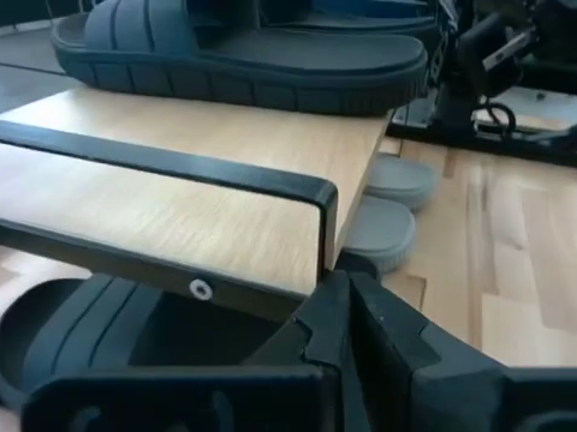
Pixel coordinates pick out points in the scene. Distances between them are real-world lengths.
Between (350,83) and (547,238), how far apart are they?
32.7 centimetres

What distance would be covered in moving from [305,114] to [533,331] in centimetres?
26.4

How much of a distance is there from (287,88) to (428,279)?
232 mm

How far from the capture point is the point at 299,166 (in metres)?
0.182

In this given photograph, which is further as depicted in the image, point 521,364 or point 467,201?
point 467,201

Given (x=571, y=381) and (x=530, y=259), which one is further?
(x=530, y=259)

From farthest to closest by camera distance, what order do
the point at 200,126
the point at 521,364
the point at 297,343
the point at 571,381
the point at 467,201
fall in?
the point at 467,201 → the point at 521,364 → the point at 200,126 → the point at 297,343 → the point at 571,381

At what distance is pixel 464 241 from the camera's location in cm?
40.1

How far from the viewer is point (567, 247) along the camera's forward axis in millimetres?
393

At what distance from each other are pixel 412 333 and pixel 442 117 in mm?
529

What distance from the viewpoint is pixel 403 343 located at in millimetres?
64

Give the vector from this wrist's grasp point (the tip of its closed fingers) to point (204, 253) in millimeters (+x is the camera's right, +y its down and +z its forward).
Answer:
(-44, -8, 22)

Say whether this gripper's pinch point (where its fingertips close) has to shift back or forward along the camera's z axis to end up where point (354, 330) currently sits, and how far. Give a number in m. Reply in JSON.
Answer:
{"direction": "back", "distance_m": 0.021}

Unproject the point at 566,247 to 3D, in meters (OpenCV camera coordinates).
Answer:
(0.296, 0.034, 0.393)

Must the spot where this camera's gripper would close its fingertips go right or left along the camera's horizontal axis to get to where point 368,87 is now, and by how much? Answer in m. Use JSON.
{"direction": "right", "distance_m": 0.028}

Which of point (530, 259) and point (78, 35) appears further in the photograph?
point (530, 259)

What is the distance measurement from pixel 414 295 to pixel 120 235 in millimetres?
277

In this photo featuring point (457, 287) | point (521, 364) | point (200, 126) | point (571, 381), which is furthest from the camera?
point (457, 287)

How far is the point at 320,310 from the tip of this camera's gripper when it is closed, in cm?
3.2

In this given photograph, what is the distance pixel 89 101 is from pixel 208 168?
0.587 ft

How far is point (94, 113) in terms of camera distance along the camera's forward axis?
235 mm

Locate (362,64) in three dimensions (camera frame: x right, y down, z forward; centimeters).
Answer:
(4.2, -8.6, 21.9)

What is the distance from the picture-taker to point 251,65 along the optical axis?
0.741 feet

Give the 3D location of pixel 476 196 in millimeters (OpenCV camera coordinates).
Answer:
(234, -25, 468)

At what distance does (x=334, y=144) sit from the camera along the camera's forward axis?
200 millimetres

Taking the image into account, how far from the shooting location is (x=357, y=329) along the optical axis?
3.39 inches

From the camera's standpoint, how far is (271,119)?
0.226 meters
